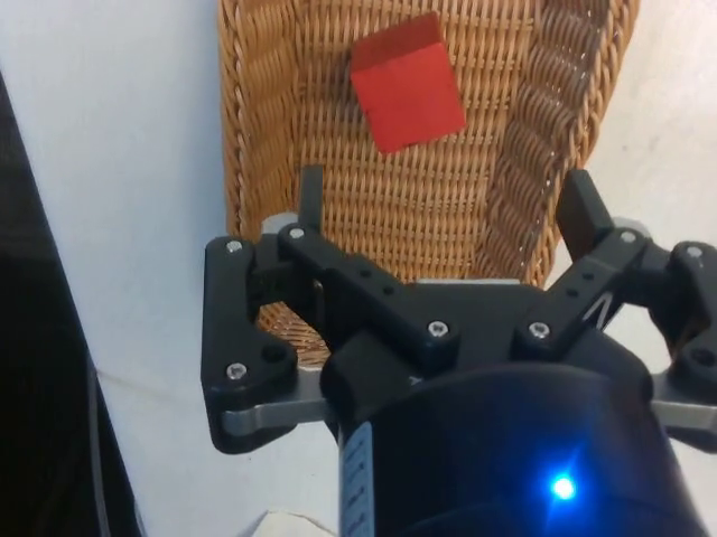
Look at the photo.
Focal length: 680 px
Question: Please compute the straight-line distance between the red cube at 408,81 and the surface at 503,191. (in cm)
Answer: 12 cm

Question: The surface at 520,48 — depth (cm)?
Answer: 39 cm

Question: Give me the range from the camera to the red cube at 408,81. (in cm)
Answer: 35 cm

Question: The surface at 299,479 or the surface at 503,191: which one is farther away from the camera?
Answer: The surface at 299,479

